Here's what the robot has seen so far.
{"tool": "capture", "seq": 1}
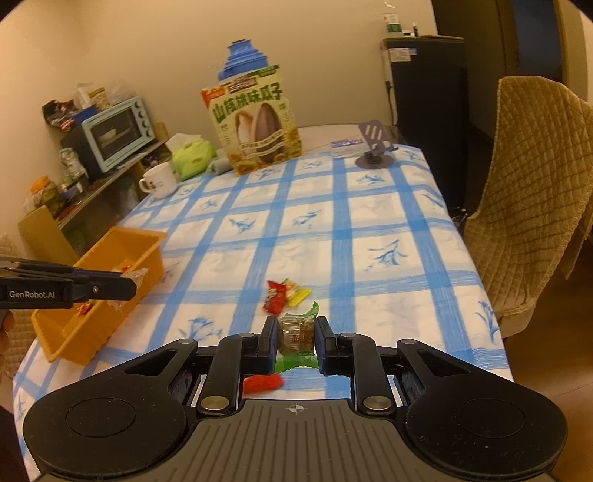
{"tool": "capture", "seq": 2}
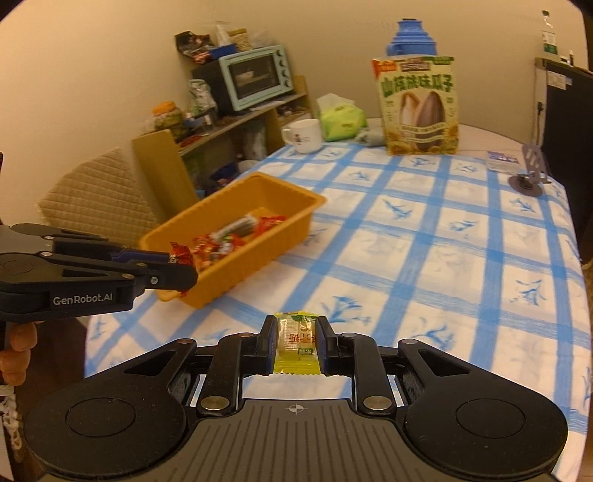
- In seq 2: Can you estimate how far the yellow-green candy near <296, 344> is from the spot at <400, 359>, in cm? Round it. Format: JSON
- {"estimate_cm": 5}
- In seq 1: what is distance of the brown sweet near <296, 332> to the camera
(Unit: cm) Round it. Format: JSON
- {"estimate_cm": 13}
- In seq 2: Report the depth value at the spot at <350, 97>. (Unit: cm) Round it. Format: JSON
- {"estimate_cm": 128}
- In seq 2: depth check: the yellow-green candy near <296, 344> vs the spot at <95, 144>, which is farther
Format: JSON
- {"estimate": "spot at <95, 144>"}
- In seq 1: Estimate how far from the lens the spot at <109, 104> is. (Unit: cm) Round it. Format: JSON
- {"estimate_cm": 103}
